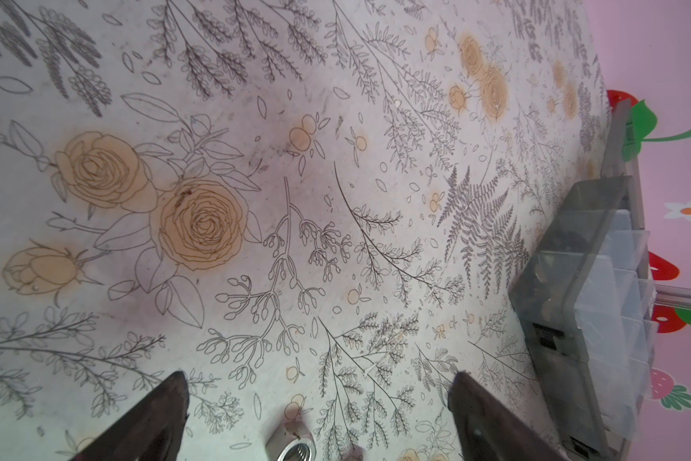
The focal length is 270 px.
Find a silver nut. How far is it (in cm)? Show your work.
Location: (290, 445)
Opposite edges: (268, 441), (313, 441)
Size in pixels = 313 − 268 = 45 px
Real size ≈ 2.4 cm
Depth = focal length × real size ÷ size in pixels = 270 × 2.4 ÷ 45 = 14.4 cm
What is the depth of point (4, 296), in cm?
9.4
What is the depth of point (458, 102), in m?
0.216
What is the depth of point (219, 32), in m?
0.125
